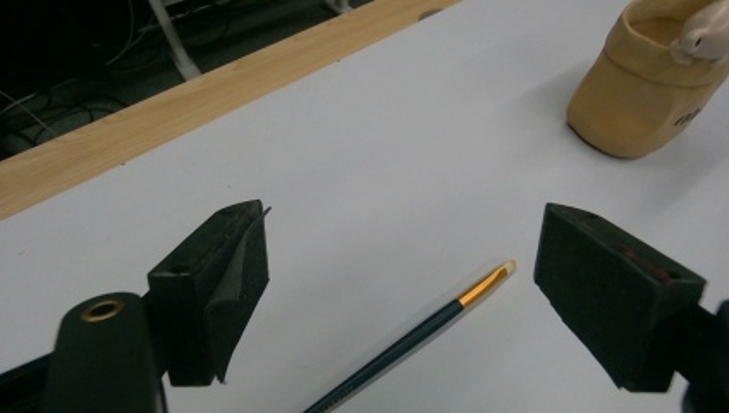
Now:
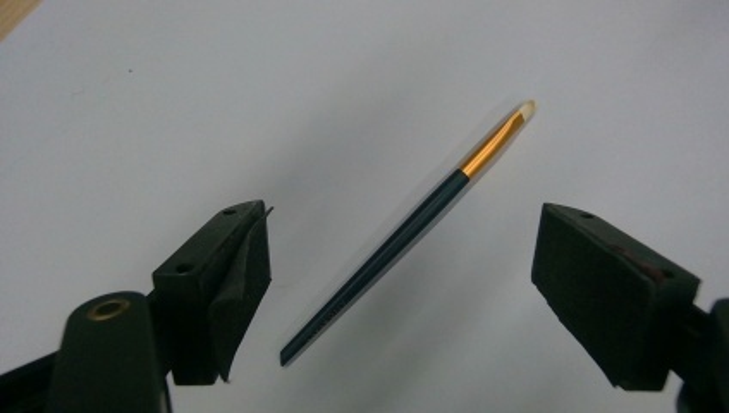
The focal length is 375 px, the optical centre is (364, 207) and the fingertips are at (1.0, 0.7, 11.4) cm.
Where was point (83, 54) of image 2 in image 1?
[199, 169]
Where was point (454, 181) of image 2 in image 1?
[451, 307]
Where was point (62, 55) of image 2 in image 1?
[185, 168]
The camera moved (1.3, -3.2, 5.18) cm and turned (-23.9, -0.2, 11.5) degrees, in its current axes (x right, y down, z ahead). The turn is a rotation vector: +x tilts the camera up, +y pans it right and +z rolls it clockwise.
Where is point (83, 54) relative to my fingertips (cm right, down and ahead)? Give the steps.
Same point in image 1: (199, 169)
Lens distortion: small
Without the rotation = (199, 169) rotated by (23.9, 0.2, -11.5) degrees = (159, 36)
Shift in x = 159 - 83 = 76 px
Pixels from centre = 159 - 364 = -205 px
Depth = (focal length * move right - pixels from centre * move ahead) / shift = (375 * 1.3 - (-205) * 5.18) / 76 = (487.5 - (-1061.9)) / 76 = 1549.4 / 76 = 20.4 cm
Right of the camera ≈ -15.5 cm
Down from the camera ≈ -8.4 cm
From the fingertips = (right, down, depth) - fingertips = (-15.5, -8.4, 20.4) - (1.0, 0.7, 11.4) = (-16.5, -9.1, 9.0) cm
Is that point where the fingertips would close? no
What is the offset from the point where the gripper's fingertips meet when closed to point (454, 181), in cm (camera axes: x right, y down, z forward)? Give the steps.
Same point in image 1: (451, 307)
Lens distortion: small
Without the rotation = (451, 307) rotated by (23.9, 0.2, -11.5) degrees = (454, 130)
Shift in y = 130 - 181 = -51 px
Pixels from centre = 130 - 207 = -77 px
Depth = (focal length * move down - pixels from centre * move ahead) / shift = (375 * (-3.2) - (-77) * 5.18) / (-51) = (-1200 - (-398.86)) / (-51) = -801.14 / (-51) = 15.7 cm
Right of the camera = (x - centre x) * depth / focal length = (454 - 364) * 15.7 / 375 = 3.8 cm
Down from the camera = (y - centre y) * depth / focal length = (181 - 207) * 15.7 / 375 = -1.1 cm
From the fingertips = (right, down, depth) - fingertips = (3.8, -1.1, 15.7) - (1.0, 0.7, 11.4) = (2.8, -1.8, 4.3) cm
Is that point where the fingertips would close? no
